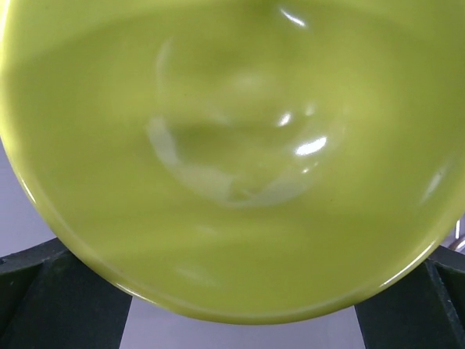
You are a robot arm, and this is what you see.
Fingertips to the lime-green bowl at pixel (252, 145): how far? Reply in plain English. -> Distance from the claw tips to the lime-green bowl at pixel (252, 145) is estimated at 4.8 cm.
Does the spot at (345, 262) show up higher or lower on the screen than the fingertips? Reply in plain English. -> In the photo, the spot at (345, 262) appears lower than the fingertips.
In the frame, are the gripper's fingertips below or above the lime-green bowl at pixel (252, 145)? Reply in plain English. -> The gripper's fingertips appear below the lime-green bowl at pixel (252, 145) in the frame.
